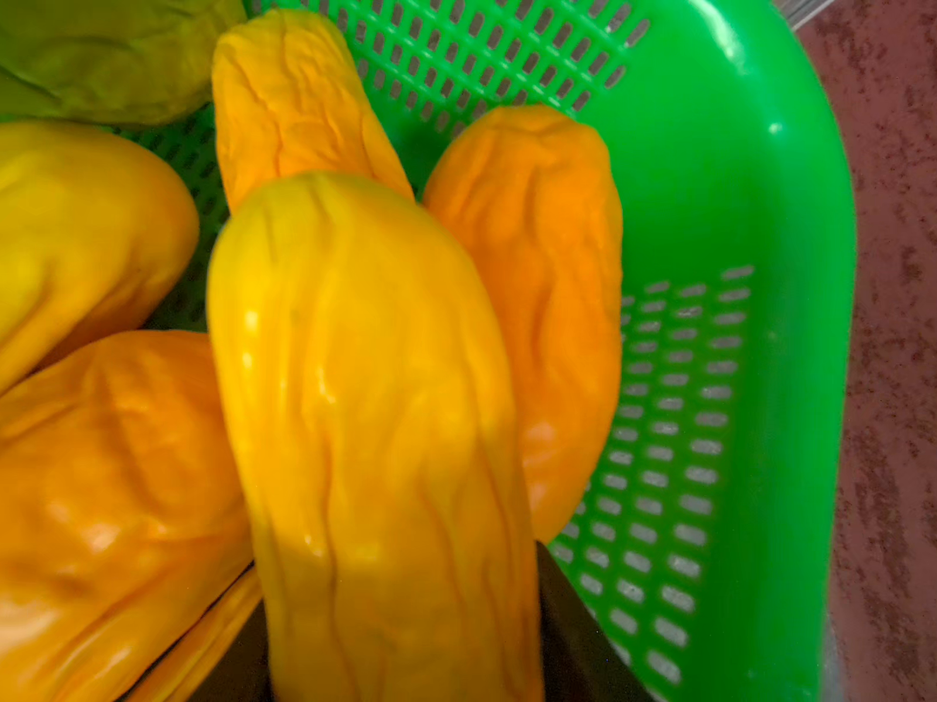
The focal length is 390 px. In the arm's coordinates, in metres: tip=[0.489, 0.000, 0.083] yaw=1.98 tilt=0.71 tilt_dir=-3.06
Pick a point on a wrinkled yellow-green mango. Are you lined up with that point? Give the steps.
Wrinkled yellow-green mango: at (111, 62)
Going straight down, the gripper lands at: (425, 568)
Offset right in the image: about -0.085 m
Offset up in the image: about 0.120 m
Image right, in the arm's axes = (cos(yaw), sin(yaw)) = (cos(1.98), sin(1.98)) = (-0.398, 0.917)
Image up, in the arm's axes = (-sin(yaw), cos(yaw)) = (-0.917, -0.398)
Move = offset right * image right + offset up * image up = -0.085 * (-0.398, 0.917) + 0.120 * (-0.917, -0.398) = (-0.076, -0.126) m
Goal = tip + move = (0.489, 0.000) + (-0.076, -0.126) = (0.413, -0.126) m
Length of the move = sqrt((-0.076)^2 + (-0.126)^2) = 0.147 m
Lined up (within 0.02 m)? 0.147 >= 0.02, so no
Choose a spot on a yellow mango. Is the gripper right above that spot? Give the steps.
Yellow mango: at (361, 364)
Going straight down, the gripper lands at: (425, 568)
Offset right in the image: about -0.021 m
Offset up in the image: about 0.041 m
Image right, in the arm's axes = (cos(yaw), sin(yaw)) = (cos(1.98), sin(1.98)) = (-0.398, 0.917)
Image up, in the arm's axes = (-sin(yaw), cos(yaw)) = (-0.917, -0.398)
Move = offset right * image right + offset up * image up = -0.021 * (-0.398, 0.917) + 0.041 * (-0.917, -0.398) = (-0.029, -0.036) m
Goal = tip + move = (0.489, 0.000) + (-0.029, -0.036) = (0.460, -0.036) m
Length of the move = sqrt((-0.029)^2 + (-0.036)^2) = 0.046 m
Lined up (within 0.02 m)? 0.046 >= 0.02, so no
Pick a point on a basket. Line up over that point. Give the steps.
Basket: at (689, 549)
Going straight down, the gripper lands at: (425, 568)
Offset right in the image: about 0.068 m
Offset up in the image: about 0.002 m
Image right, in the arm's axes = (cos(yaw), sin(yaw)) = (cos(1.98), sin(1.98)) = (-0.398, 0.917)
Image up, in the arm's axes = (-sin(yaw), cos(yaw)) = (-0.917, -0.398)
Move = offset right * image right + offset up * image up = 0.068 * (-0.398, 0.917) + 0.002 * (-0.917, -0.398) = (-0.029, 0.062) m
Goal = tip + move = (0.489, 0.000) + (-0.029, 0.062) = (0.460, 0.062) m
Length of the move = sqrt((-0.029)^2 + 0.062^2) = 0.068 m
Lined up already (within 0.02 m)? 0.068 >= 0.02, so no
